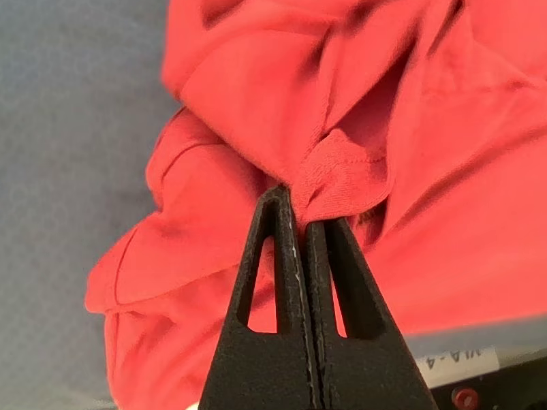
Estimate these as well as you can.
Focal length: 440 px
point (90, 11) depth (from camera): 21.9 cm
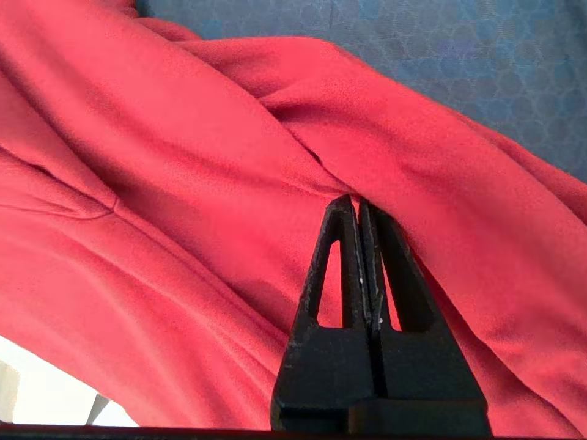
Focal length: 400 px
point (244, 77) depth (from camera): 13.3 cm
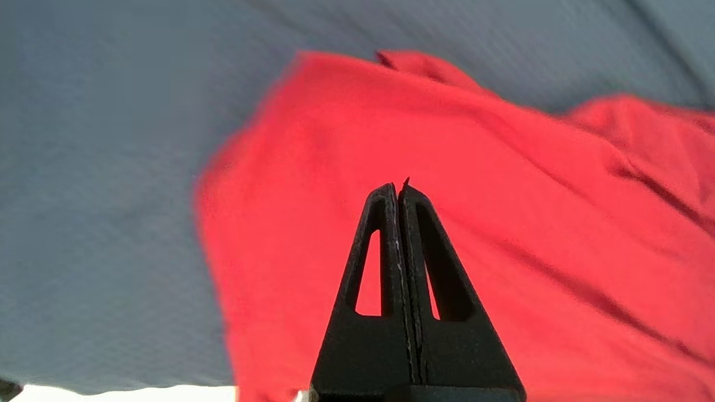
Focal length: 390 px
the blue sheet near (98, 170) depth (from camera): 21.8 cm
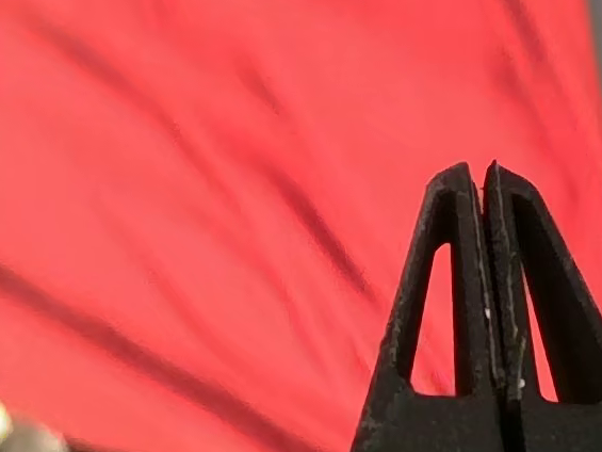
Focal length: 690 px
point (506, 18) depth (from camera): 19.9 cm
